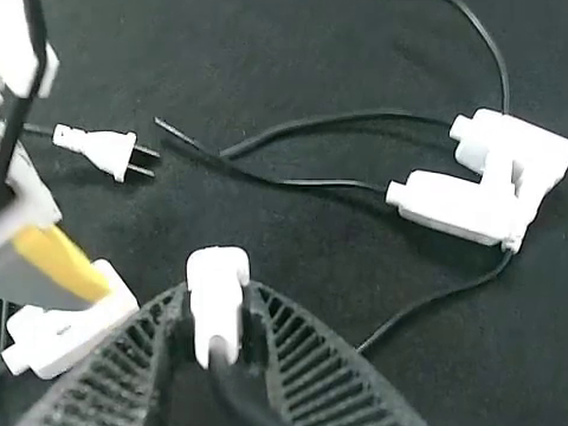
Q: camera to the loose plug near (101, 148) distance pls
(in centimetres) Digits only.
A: 26.5
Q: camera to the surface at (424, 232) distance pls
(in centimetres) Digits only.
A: 26.8
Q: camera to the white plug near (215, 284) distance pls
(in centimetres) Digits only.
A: 12.9
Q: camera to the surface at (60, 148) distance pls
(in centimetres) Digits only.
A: 28.1
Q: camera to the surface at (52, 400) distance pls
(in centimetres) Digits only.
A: 8.8
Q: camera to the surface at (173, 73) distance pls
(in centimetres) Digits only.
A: 31.2
